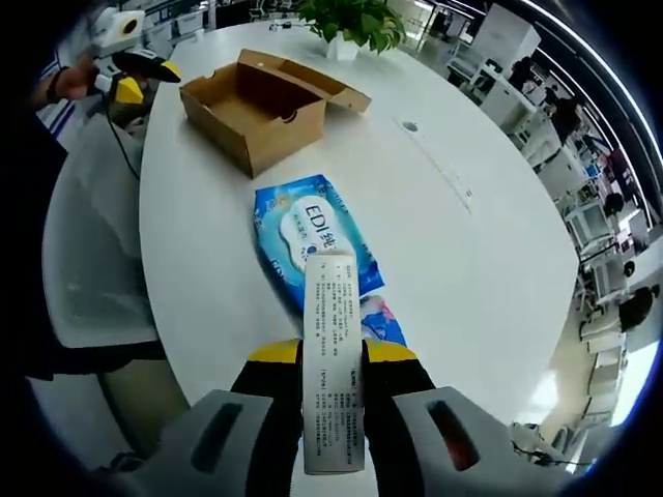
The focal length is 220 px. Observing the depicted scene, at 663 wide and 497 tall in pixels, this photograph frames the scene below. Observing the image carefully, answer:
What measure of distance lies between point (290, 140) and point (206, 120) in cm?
16.7

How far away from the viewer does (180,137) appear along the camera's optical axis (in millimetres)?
340

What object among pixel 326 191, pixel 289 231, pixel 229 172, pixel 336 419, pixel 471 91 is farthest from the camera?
pixel 471 91

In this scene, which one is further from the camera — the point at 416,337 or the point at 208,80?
the point at 208,80

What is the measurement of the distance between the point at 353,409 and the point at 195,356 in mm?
238

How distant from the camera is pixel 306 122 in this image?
30.7 centimetres

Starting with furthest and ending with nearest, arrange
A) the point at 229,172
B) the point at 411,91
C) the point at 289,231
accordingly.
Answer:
1. the point at 411,91
2. the point at 229,172
3. the point at 289,231

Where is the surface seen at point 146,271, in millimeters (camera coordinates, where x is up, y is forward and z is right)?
(-41, 236, -277)

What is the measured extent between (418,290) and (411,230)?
0.096m

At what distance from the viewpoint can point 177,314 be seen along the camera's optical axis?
0.741 feet

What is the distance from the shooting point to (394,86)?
21.25 inches

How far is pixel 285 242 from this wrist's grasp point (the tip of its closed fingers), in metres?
0.149

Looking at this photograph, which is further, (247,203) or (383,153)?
(383,153)

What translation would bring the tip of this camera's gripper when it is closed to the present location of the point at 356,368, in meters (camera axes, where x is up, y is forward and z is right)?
(0.000, -0.041, 0.000)

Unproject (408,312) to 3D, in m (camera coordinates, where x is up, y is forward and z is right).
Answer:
(-0.093, 0.278, 0.105)

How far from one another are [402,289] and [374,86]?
0.576 m

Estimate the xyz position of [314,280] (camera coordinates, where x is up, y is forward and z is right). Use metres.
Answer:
(-0.018, 0.109, -0.009)

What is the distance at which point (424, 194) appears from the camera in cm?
36.4

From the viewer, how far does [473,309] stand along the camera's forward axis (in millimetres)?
294

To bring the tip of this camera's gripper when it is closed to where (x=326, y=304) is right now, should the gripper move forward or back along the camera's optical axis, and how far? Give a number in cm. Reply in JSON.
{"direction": "back", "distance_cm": 2.6}

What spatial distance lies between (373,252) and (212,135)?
35.0 centimetres

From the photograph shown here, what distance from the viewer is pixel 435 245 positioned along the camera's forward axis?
32.6 centimetres

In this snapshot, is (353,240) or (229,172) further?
(229,172)

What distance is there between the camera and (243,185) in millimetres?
314

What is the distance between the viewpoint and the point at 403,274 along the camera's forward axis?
0.979 feet

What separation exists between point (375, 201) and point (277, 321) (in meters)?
0.230

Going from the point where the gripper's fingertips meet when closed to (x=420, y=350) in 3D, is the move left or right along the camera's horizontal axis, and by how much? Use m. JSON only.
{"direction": "right", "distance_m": 0.109}
